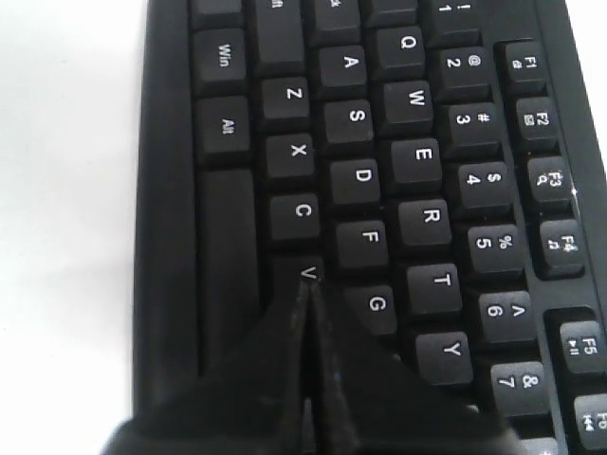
To line up with the keyboard located at <396, 151>, the gripper must shift right.
The remaining forward travel before the fingers are even with the keyboard located at <396, 151> is 4 cm.
Centering the tool tip on the space bar located at <229, 293> calls for a sideways translation of 2 cm to the left.
